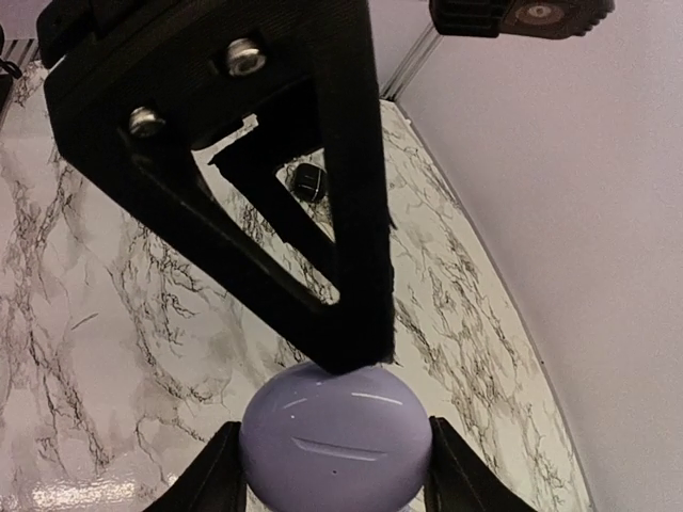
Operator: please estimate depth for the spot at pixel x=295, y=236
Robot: 13.1 centimetres
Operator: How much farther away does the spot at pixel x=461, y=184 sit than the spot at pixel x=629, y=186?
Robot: 26.6 centimetres
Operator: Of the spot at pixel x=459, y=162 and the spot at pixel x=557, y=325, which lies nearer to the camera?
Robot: the spot at pixel x=557, y=325
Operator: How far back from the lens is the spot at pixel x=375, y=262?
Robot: 7.2 centimetres
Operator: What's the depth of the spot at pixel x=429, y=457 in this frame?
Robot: 7.9 centimetres
